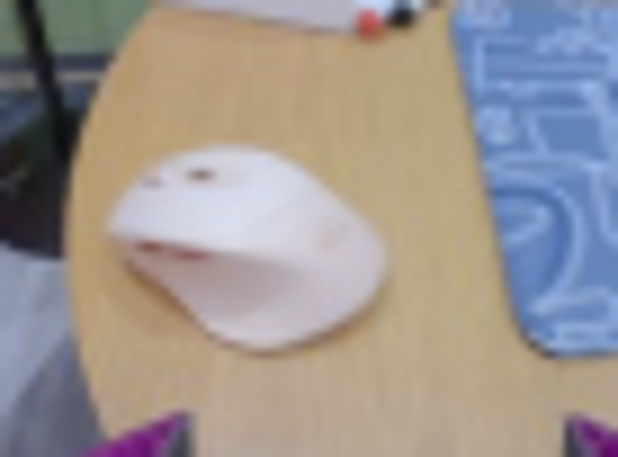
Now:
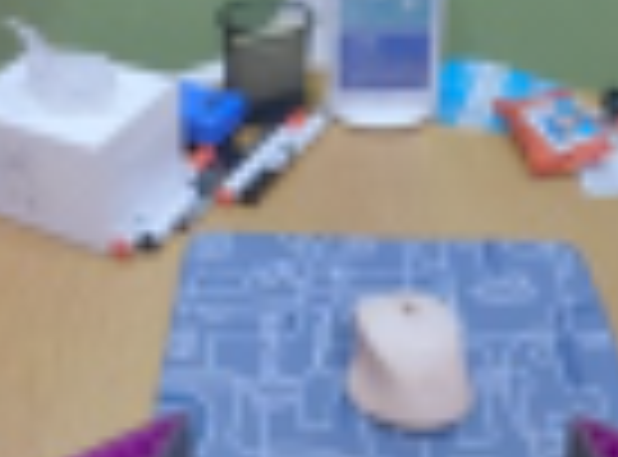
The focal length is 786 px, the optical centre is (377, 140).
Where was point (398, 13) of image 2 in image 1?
out of view
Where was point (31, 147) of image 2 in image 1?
out of view
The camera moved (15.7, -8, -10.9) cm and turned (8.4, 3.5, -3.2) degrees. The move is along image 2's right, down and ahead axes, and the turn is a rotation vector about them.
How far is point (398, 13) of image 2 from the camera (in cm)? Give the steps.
Same point in image 1: out of view, so can't triangulate
Depth by eye ≈ 70.0 cm
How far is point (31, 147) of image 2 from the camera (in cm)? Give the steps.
Same point in image 1: out of view, so can't triangulate
Depth by eye ≈ 52.7 cm
